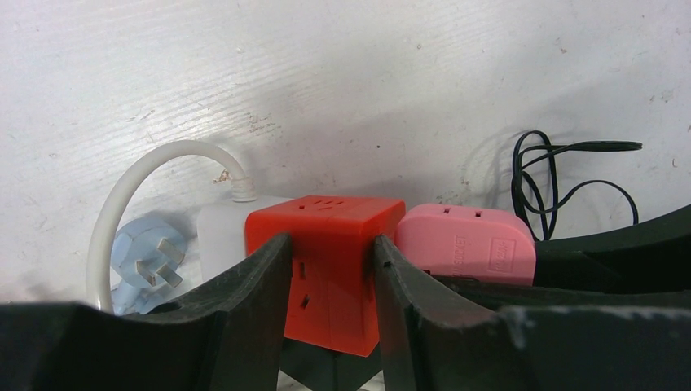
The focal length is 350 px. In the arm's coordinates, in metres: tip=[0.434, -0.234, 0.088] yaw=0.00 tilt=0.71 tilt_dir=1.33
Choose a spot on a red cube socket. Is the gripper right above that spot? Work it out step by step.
Red cube socket: at (342, 216)
Going straight down, the gripper lands at: (331, 239)
Error right in the image ≈ 0.003 m
Error up in the image ≈ 0.011 m
Image right, in the arm's axes = (cos(yaw), sin(yaw)) = (cos(0.00), sin(0.00)) = (1.000, 0.000)
Image up, in the arm's axes = (-sin(yaw), cos(yaw)) = (0.000, 1.000)
Move = error right × image right + error up × image up = 0.003 × (1.000, 0.000) + 0.011 × (0.000, 1.000) = (0.003, 0.011) m
New position = tip + move = (0.434, -0.234) + (0.003, 0.011) = (0.437, -0.223) m
Distance to move = √(0.003² + 0.011²) = 0.011 m
Lined up (within 0.02 m)? 0.011 < 0.02, so yes
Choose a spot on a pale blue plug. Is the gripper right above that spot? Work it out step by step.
Pale blue plug: at (151, 265)
Going straight down, the gripper lands at: (331, 239)
Error right in the image ≈ -0.091 m
Error up in the image ≈ -0.027 m
Image right, in the arm's axes = (cos(yaw), sin(yaw)) = (cos(0.00), sin(0.00)) = (1.000, 0.000)
Image up, in the arm's axes = (-sin(yaw), cos(yaw)) = (0.000, 1.000)
Move = error right × image right + error up × image up = -0.091 × (1.000, 0.000) + (-0.027) × (0.000, 1.000) = (-0.091, -0.027) m
New position = tip + move = (0.434, -0.234) + (-0.091, -0.027) = (0.343, -0.261) m
Distance to move = √((-0.091)² + (-0.027)²) = 0.095 m
Lined up (within 0.02 m)? 0.095 ≥ 0.02, so no
